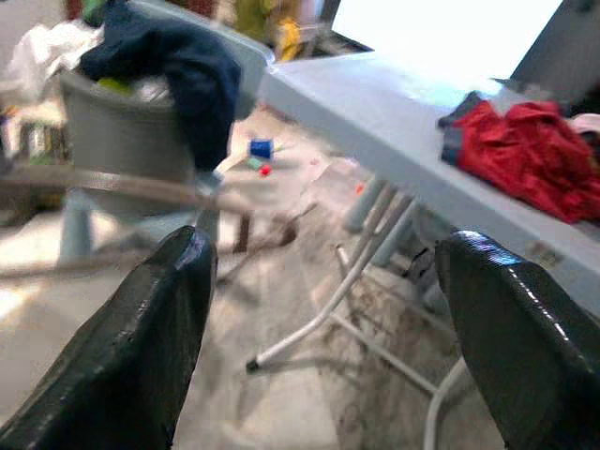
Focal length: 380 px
how far away is the surface at (359, 153) from the camera in this shot
Measure in cm.
42.7 cm.

Say whether the surface at (343, 77) is located less than 88 cm from the camera that shot this. Return a boolean.
True

How far back from the lens is the surface at (119, 54)? Measure in cm.
58.7 cm.

